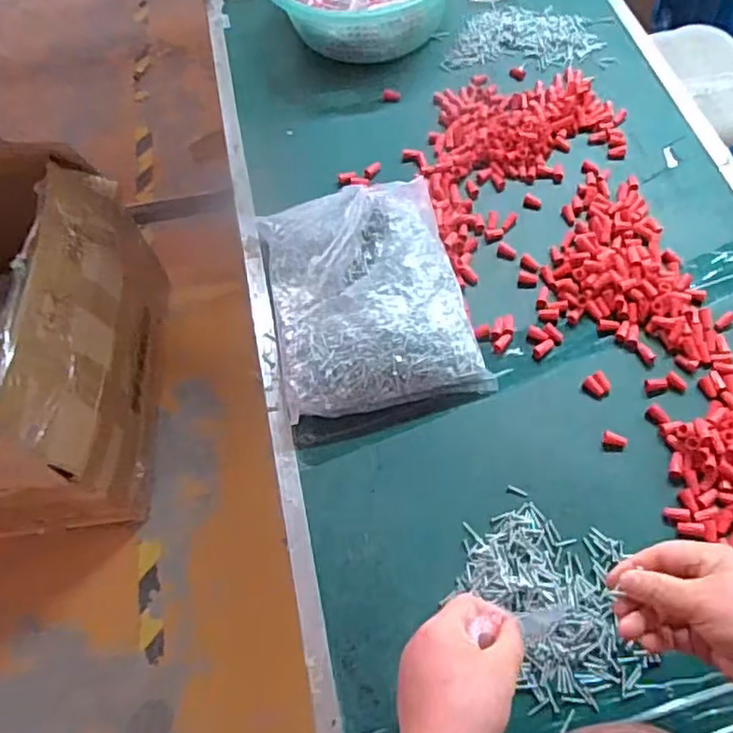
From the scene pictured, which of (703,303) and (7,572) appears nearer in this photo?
(703,303)

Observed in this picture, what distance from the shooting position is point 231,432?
4.597 ft

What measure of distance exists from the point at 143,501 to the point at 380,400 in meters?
0.925

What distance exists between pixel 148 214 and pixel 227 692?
1187 mm

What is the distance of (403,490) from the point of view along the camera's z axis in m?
0.599

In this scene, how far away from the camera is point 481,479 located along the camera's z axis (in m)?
0.595

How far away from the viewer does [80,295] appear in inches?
47.47

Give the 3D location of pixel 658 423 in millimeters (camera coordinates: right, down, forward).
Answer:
(287, 56, 592)

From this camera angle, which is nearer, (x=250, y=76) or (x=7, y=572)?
(x=250, y=76)

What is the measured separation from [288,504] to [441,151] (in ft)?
1.532

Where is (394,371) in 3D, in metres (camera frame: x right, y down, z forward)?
(0.029, 0.004, 0.614)

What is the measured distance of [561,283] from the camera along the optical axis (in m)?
0.672

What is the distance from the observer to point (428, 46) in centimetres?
86.9

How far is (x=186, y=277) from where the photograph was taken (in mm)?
1844

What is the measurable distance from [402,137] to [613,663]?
63.6 cm

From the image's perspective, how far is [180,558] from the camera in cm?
136.1

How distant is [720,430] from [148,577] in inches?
45.17

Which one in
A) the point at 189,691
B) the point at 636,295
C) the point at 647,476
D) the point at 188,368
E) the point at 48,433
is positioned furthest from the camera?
the point at 188,368

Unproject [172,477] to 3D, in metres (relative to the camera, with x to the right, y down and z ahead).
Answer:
(-0.406, 0.235, 1.404)

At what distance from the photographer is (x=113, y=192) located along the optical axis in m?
1.344

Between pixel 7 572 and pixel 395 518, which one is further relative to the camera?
pixel 7 572

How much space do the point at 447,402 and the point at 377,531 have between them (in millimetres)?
144

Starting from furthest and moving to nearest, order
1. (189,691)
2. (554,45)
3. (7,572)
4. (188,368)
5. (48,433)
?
(188,368)
(7,572)
(189,691)
(48,433)
(554,45)
